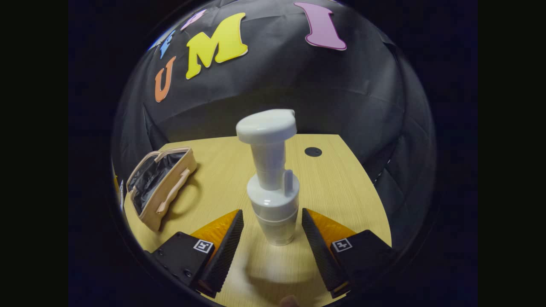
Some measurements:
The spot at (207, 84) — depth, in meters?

roughly 0.496 m

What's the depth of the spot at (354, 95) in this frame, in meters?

roughly 0.456 m

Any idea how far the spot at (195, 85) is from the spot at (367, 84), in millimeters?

roughly 791 mm

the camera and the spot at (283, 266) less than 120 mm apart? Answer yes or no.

no

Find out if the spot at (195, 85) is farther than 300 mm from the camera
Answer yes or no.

yes

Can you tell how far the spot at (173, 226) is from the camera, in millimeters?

roughly 233 mm

